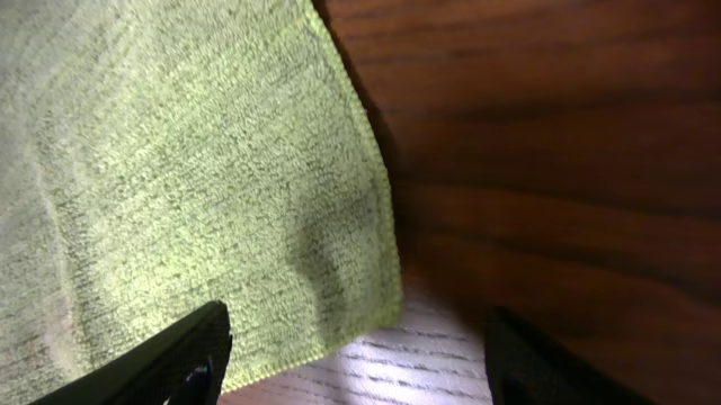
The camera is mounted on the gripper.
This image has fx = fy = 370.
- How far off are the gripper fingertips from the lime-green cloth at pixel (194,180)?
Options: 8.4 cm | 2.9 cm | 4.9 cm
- 8.4 cm
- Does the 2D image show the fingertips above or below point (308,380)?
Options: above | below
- above
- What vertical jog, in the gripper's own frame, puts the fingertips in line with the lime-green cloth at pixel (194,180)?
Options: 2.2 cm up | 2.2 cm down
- 2.2 cm up
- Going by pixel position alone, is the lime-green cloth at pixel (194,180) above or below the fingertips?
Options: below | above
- above
